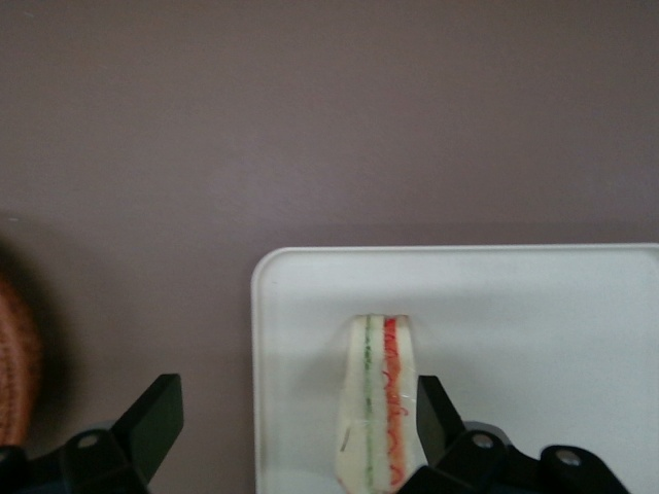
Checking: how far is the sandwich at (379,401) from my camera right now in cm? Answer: 30.2cm
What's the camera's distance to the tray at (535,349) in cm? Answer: 35.2cm
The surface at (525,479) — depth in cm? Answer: 9.7cm
